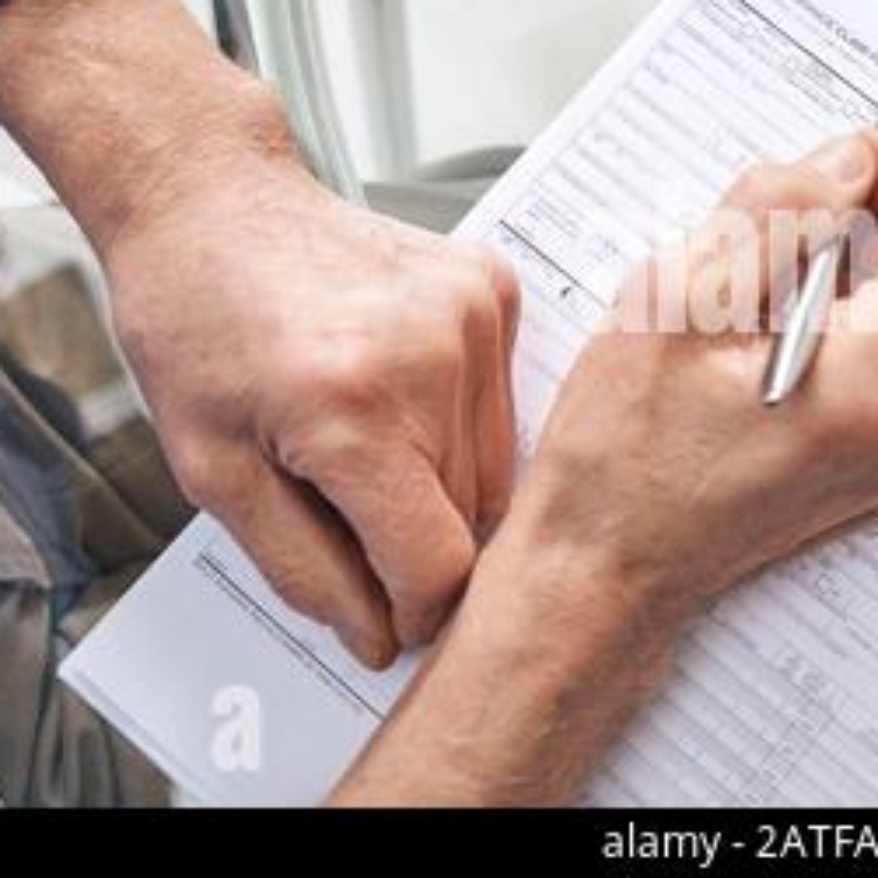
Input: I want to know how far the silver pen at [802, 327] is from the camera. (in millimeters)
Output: Roughly 642 millimeters from the viewpoint.
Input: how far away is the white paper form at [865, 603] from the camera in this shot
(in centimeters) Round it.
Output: About 67 centimeters.
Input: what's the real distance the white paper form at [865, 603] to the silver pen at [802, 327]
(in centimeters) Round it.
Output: Around 8 centimeters.
